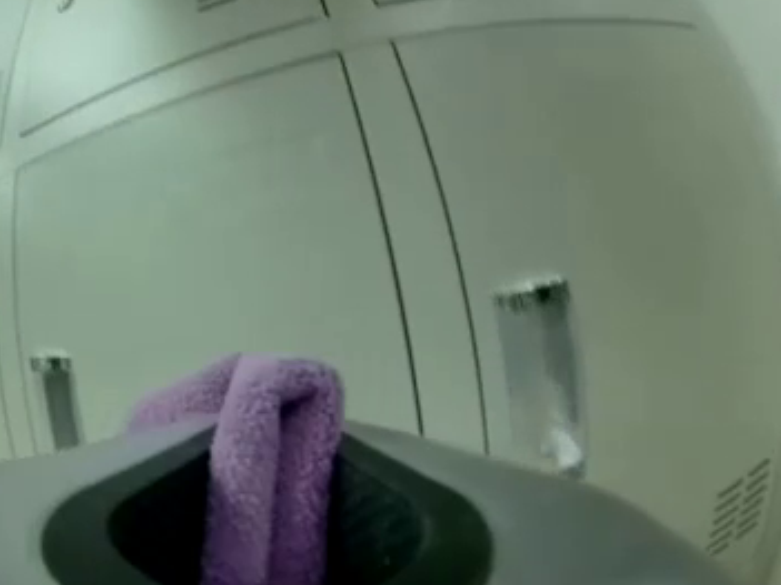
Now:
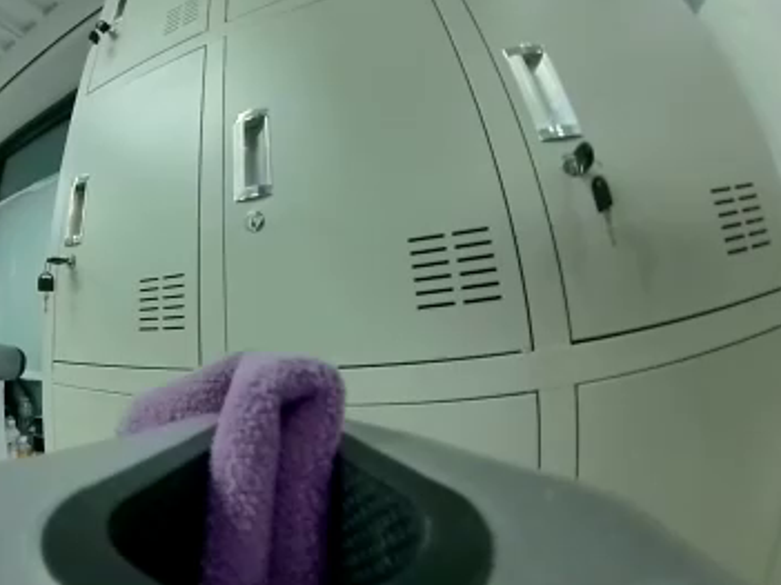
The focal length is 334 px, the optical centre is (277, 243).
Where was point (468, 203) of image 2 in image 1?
out of view
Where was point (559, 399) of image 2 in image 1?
[374, 61]
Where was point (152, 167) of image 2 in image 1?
[0, 7]
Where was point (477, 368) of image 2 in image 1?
[262, 46]
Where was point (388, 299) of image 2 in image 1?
[172, 15]
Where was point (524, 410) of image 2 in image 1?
[327, 77]
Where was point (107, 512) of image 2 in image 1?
on the gripper
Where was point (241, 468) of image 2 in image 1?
on the gripper
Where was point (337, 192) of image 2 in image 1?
out of view
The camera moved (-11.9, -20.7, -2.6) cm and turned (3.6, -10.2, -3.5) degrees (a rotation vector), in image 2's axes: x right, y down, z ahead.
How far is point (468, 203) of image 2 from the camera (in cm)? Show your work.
In image 1: out of view, so can't triangulate
Depth by eye ≈ 25.6 cm
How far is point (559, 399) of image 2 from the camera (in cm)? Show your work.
In image 1: (374, 61)
Lens distortion: too large to triangulate
Depth by eye ≈ 19.5 cm
